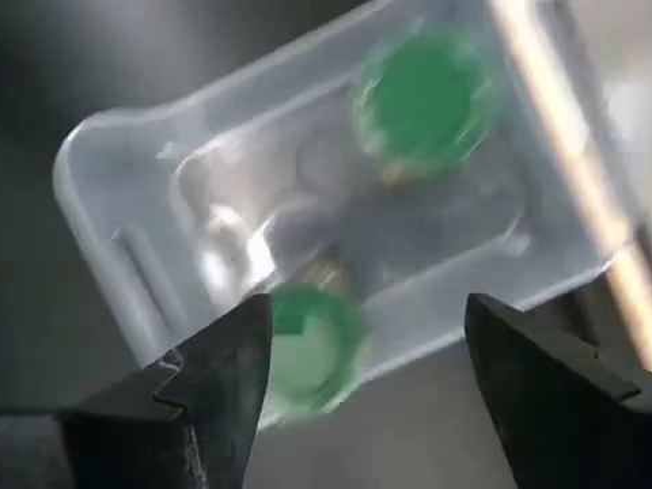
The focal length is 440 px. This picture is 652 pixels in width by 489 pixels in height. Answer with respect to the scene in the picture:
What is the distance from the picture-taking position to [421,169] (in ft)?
0.445

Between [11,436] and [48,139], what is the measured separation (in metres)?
0.273

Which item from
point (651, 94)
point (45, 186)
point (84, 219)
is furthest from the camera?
point (45, 186)

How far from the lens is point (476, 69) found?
131 mm

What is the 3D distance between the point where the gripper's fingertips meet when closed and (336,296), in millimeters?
36

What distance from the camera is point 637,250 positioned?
0.238m

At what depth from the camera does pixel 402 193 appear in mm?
246

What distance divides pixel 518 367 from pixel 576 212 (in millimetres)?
170

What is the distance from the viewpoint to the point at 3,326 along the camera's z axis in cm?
26.8

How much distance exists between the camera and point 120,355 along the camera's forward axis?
26.5 cm

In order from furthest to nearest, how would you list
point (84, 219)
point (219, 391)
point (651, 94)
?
point (651, 94) → point (84, 219) → point (219, 391)

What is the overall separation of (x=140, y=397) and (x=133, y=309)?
0.440 ft

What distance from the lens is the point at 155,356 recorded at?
0.184 meters

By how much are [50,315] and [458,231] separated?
243 mm

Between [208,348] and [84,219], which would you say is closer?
[208,348]

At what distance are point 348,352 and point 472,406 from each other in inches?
5.92

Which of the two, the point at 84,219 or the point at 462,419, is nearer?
the point at 84,219

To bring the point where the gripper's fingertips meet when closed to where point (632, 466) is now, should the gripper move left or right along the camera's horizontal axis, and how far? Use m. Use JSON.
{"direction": "right", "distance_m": 0.025}

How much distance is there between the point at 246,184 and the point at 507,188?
144 millimetres

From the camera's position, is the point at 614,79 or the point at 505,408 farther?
the point at 614,79

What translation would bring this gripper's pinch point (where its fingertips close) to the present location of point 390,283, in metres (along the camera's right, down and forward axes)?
(0.023, 0.004, 0.140)

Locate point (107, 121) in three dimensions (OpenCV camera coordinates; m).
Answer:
(-0.086, -0.049, 0.176)

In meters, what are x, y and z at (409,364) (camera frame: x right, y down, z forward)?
(0.049, 0.070, 0.257)

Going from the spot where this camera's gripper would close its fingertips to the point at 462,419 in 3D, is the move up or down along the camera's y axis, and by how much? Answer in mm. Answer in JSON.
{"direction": "down", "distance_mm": 84}

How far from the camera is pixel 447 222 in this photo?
0.245 meters

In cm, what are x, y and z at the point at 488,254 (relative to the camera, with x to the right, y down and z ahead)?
(9.1, 0.6, 24.5)

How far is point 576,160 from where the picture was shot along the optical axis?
21.3cm
